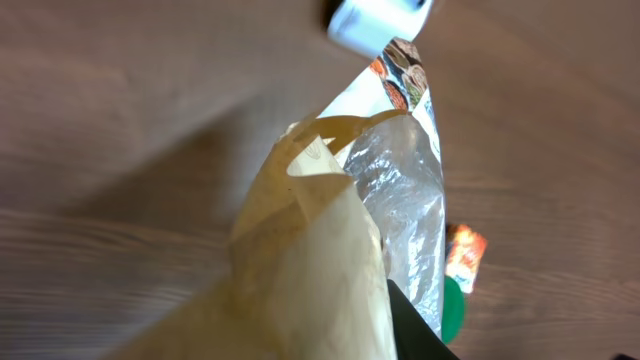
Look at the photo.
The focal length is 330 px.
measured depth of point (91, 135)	25.5 cm.
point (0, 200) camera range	22.9 cm.
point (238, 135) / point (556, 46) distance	58.2 cm.
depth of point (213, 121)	29.7 cm.
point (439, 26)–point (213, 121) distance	33.0 cm.
